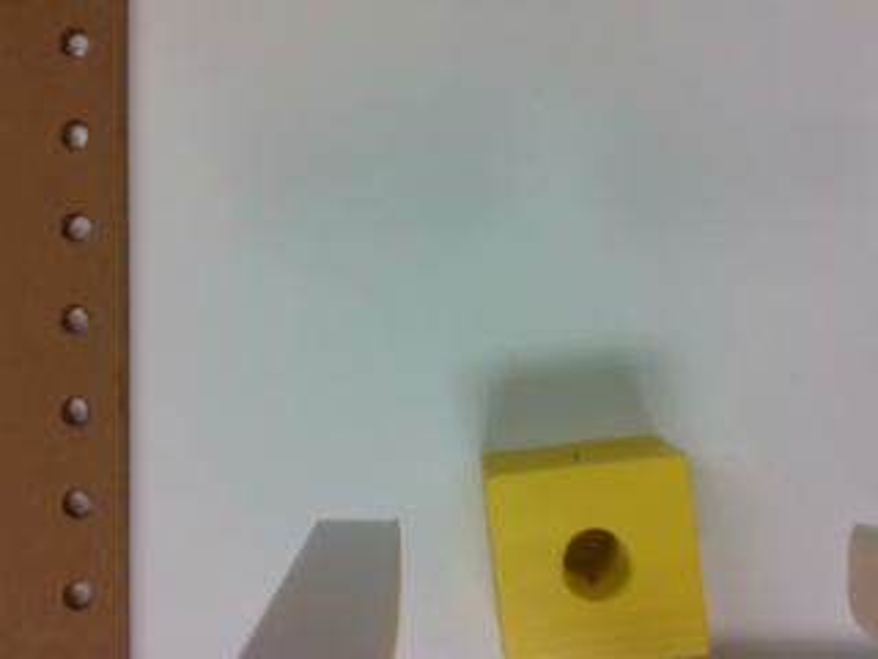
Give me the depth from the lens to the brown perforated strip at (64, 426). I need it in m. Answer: 0.235
